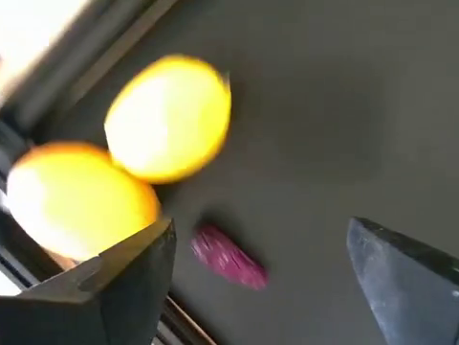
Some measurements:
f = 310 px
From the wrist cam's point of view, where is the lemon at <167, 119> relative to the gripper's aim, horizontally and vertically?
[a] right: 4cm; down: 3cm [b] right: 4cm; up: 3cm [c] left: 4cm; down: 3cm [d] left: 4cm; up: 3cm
d
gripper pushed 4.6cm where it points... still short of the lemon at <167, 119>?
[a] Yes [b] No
b
